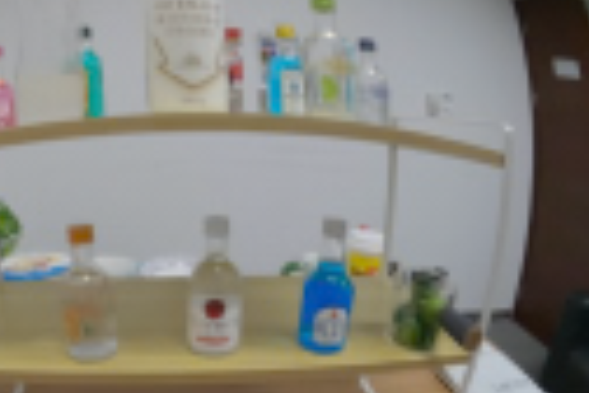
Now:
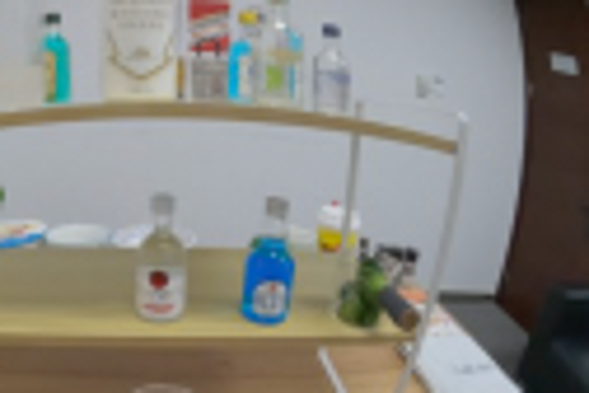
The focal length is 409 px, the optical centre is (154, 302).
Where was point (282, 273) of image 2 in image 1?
[343, 298]
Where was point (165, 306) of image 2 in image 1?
[221, 338]
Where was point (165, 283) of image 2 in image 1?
[221, 312]
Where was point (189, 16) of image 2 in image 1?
hidden
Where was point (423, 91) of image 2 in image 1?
[433, 109]
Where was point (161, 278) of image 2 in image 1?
[217, 307]
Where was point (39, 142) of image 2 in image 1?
[55, 175]
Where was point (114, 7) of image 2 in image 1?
[160, 12]
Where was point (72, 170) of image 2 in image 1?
[89, 203]
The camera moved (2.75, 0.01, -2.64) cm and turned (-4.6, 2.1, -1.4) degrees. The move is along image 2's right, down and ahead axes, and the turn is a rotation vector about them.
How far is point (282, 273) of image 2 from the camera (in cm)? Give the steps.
Same point in image 1: (343, 298)
Lens distortion: too large to triangulate
Depth by eye ≈ 30.3 cm
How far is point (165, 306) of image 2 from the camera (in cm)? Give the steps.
Same point in image 1: (221, 338)
Lens distortion: small
With the camera's turn undone = (221, 338) rotated by (4.6, -2.1, 1.4) degrees = (205, 306)
Parallax in x = 205 - 165 = 40 px
Pixels from centre = 205 - 154 = 51 px
Depth = (focal length × move right - pixels from centre × move ahead) / parallax = (409 × 2.75 - 51 × (-2.64)) / 40 = (1124.75 - (-134.64)) / 40 = 1259.39 / 40 = 31.5 cm
